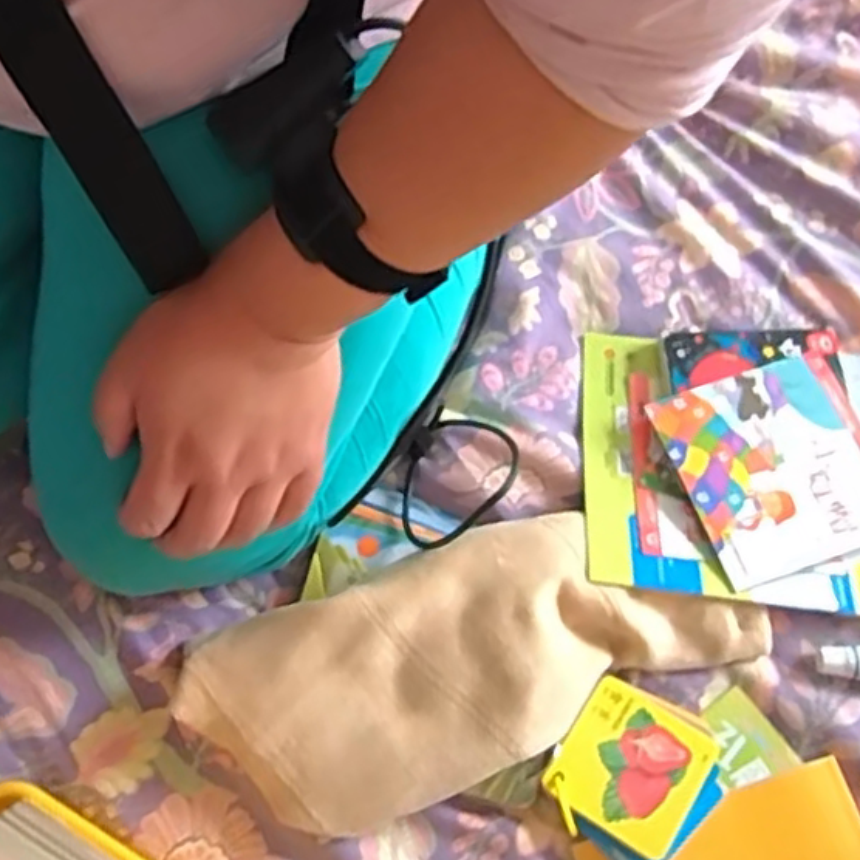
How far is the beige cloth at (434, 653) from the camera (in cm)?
54.4
